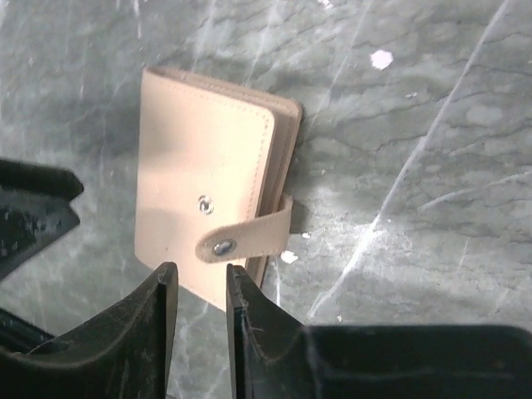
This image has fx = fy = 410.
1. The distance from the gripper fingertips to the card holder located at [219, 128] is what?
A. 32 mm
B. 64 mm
B
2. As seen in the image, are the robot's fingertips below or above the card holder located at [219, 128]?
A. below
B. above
A
